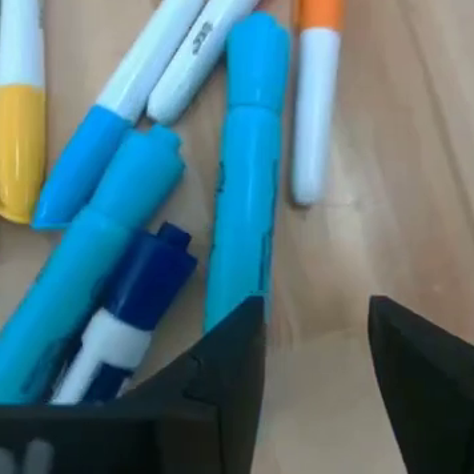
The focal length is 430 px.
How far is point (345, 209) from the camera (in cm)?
13.4
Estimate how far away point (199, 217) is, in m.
0.132
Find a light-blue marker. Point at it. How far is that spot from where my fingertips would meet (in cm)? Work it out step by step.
Where the fingertips would meet: pixel (318, 311), depth: about 10.9 cm
Light-blue marker: pixel (257, 41), depth: about 12.0 cm
Forward = object depth - fingertip depth = 12.0 - 10.9 = 1.1 cm
Right of the fingertips: about -1.6 cm
Down from the fingertips: about -7.3 cm
Total distance = sqrt(forward^2 + right^2 + down^2) = sqrt(1.1^2 + (-1.6)^2 + (-7.3)^2) = 7.6 cm
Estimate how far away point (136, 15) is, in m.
0.135
